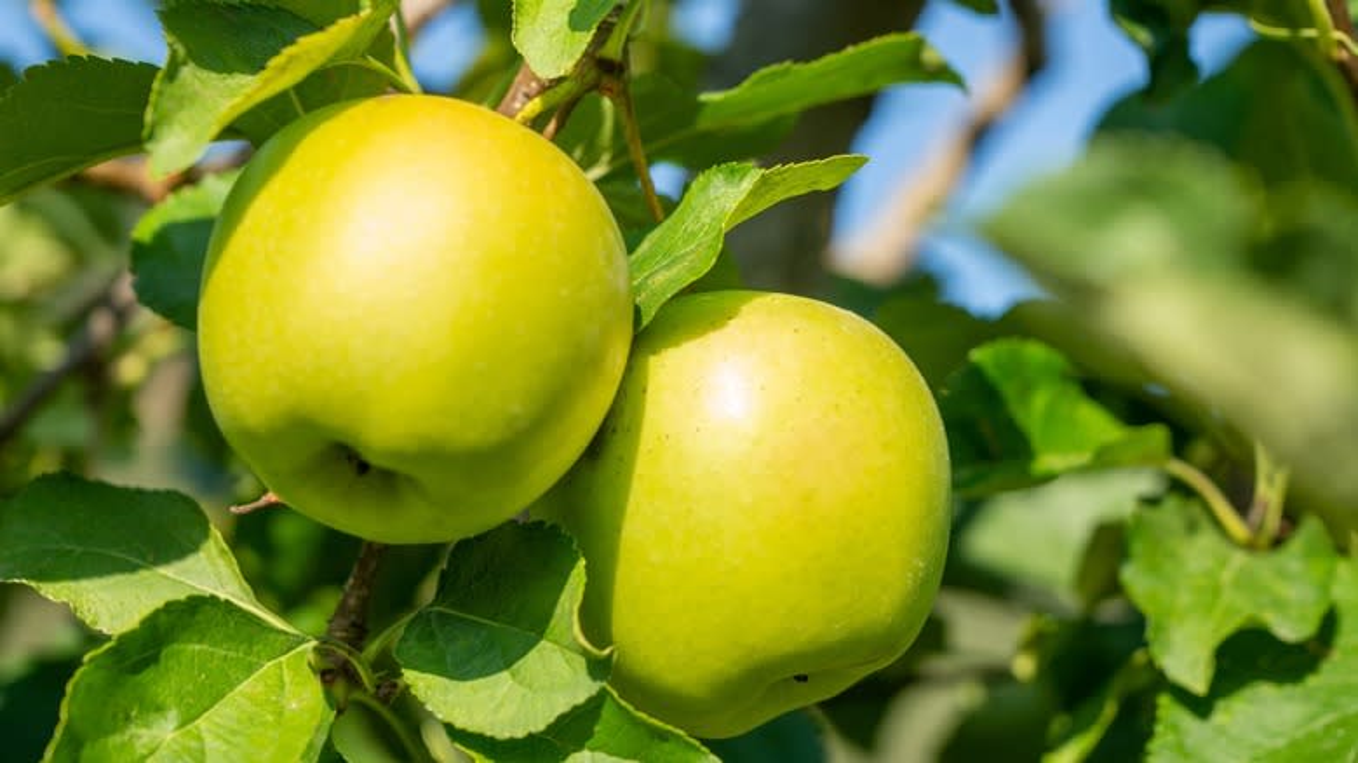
Q: Where along the depth axis is the thin twig at (634,141), counting from the camera?
A) 0.438 m
B) 0.266 m
A: A)
Q: In this picture, how far from the camera is the green leaf at (827,81)?
A) 0.474 m
B) 0.896 m
A: A)
Q: How far from the camera would you say the green apple at (411,316) is?
A) 0.354 m
B) 0.678 m
C) 0.185 m
D) 1.300 m
A: A)
Q: What's the distance to the point at (721,112) from the camera position?
A) 0.060 m
B) 0.238 m
C) 0.119 m
D) 0.476 m
A: D)
Q: Which of the point at (147,270) and the point at (1214,441) is at the greater distance from the camera?
A) the point at (1214,441)
B) the point at (147,270)
A: A)
Q: Tell me the distance from the viewpoint to the point at (1029,453).
A) 0.516 m
B) 0.352 m
A: A)
